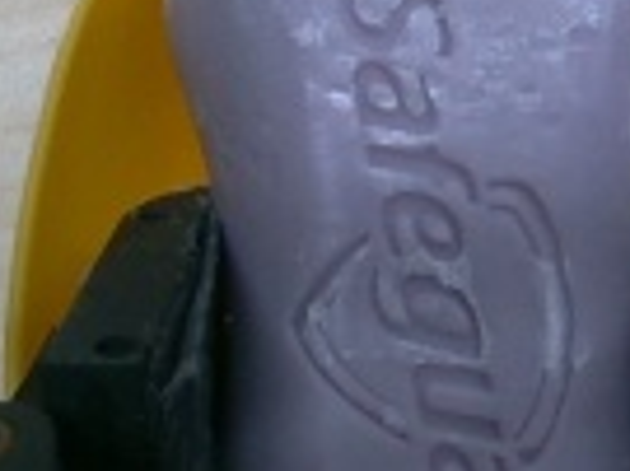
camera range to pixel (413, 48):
8.1 cm
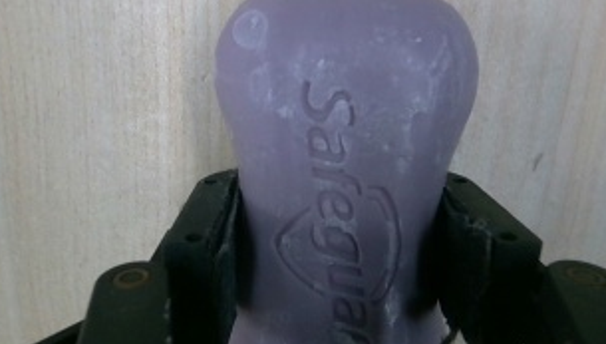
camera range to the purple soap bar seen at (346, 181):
7.1 cm
